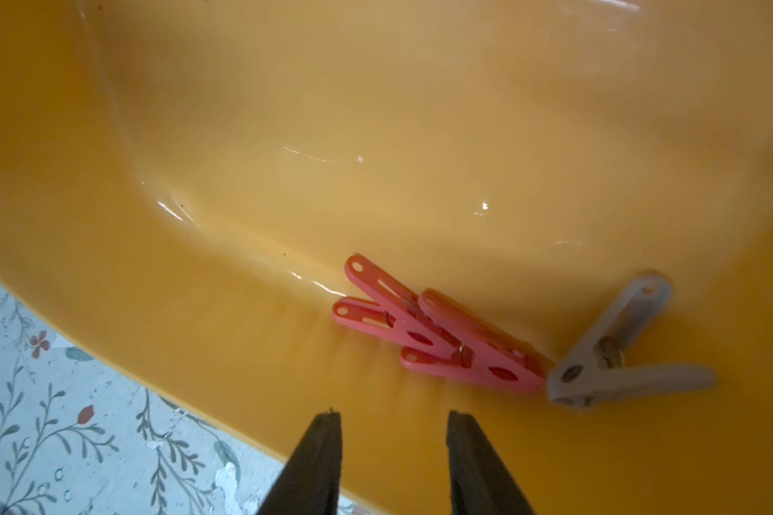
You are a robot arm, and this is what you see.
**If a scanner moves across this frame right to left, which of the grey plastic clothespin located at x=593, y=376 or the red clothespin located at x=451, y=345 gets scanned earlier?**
The grey plastic clothespin.

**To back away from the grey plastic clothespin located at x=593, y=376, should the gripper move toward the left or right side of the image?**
Left.

